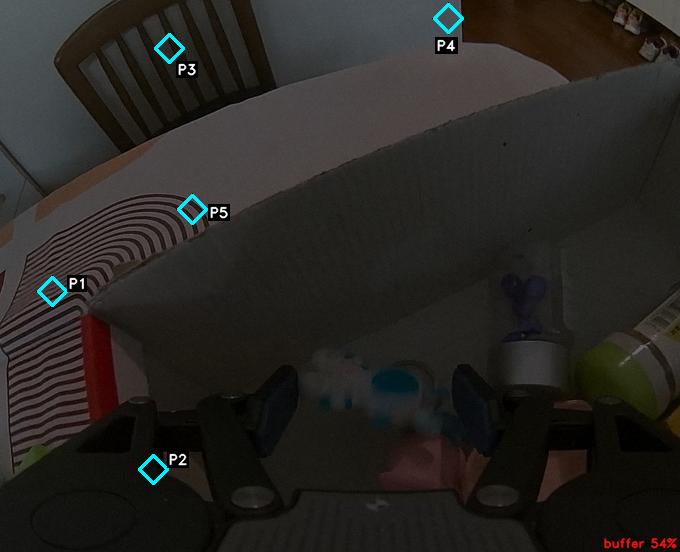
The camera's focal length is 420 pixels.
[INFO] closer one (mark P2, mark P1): Mark P2.
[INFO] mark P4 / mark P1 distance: 112.4 cm.
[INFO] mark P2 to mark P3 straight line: 101.9 cm.
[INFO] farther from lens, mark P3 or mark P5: Mark P3.
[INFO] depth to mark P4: 96.3 cm.
